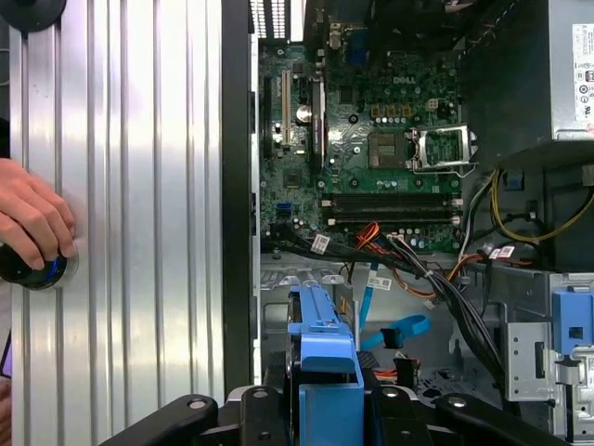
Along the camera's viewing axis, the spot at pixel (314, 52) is 43.1cm out.
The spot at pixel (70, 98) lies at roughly 44.1cm from the camera.
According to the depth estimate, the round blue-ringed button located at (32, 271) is 38.8cm from the camera.
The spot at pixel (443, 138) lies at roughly 43.0cm from the camera.
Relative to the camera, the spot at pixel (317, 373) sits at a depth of 12.1cm.
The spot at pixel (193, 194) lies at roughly 44.5cm from the camera.
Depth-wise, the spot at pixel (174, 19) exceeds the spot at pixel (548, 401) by 16.1cm.
